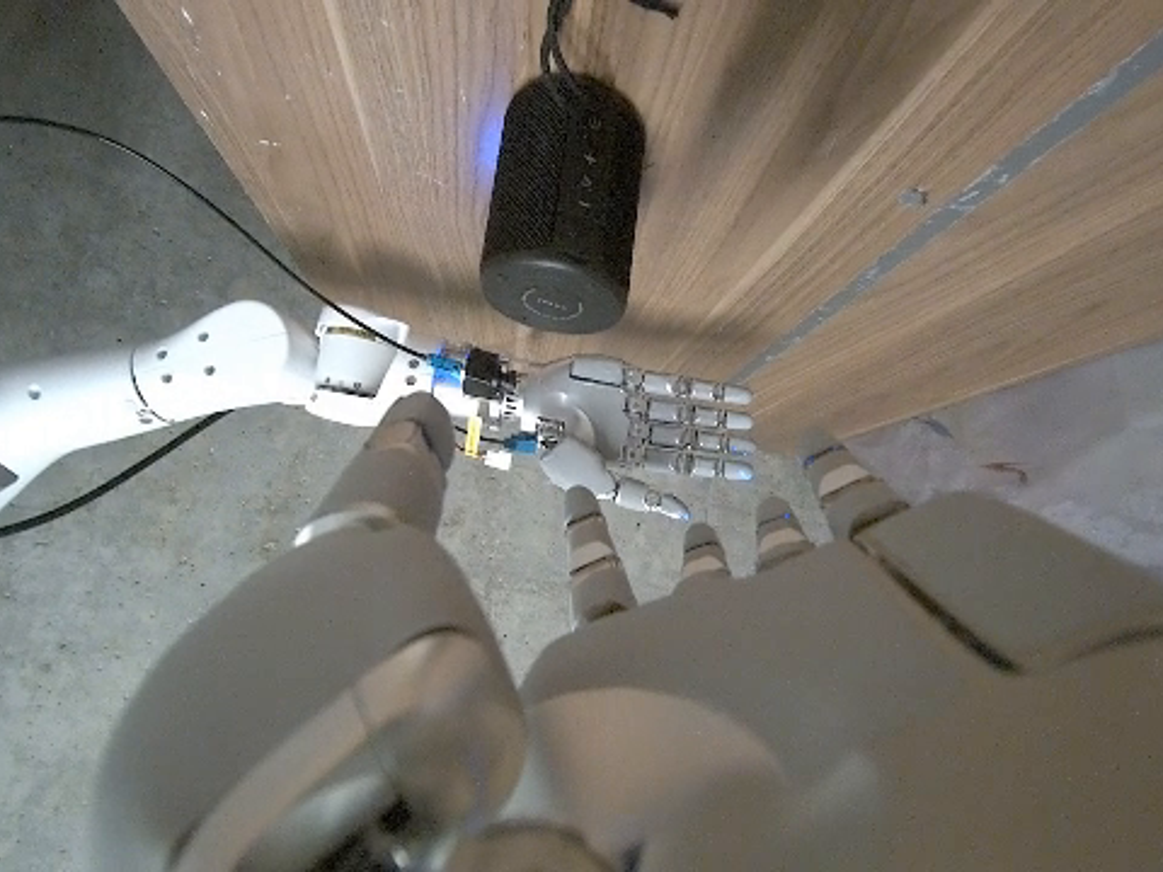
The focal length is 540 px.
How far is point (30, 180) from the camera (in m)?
0.804
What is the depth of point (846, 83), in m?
0.258
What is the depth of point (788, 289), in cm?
43.7
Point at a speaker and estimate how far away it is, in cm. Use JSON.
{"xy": [573, 134], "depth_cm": 26.1}
